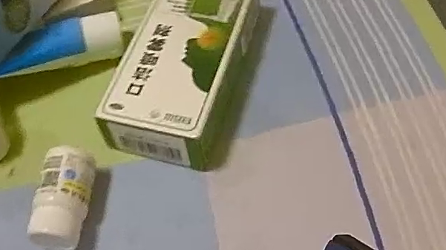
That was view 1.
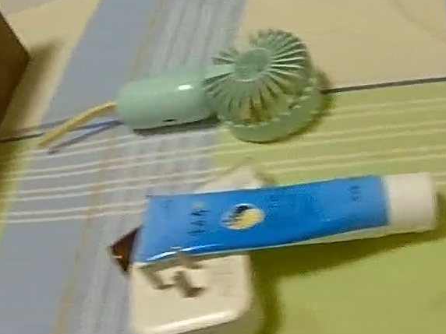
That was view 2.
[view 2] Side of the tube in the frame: right.
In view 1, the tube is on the left.
